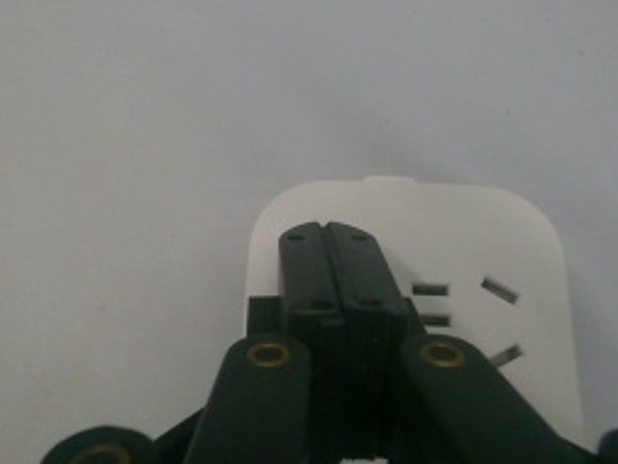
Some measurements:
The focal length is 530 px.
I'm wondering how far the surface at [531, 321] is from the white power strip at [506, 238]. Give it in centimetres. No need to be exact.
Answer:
2 centimetres
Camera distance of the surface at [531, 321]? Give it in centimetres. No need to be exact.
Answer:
11 centimetres
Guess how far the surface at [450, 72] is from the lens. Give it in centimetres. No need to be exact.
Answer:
17 centimetres
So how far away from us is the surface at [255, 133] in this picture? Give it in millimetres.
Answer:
160 millimetres
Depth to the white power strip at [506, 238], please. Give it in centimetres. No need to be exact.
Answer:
12 centimetres
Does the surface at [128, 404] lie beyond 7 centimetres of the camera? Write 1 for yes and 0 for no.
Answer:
1
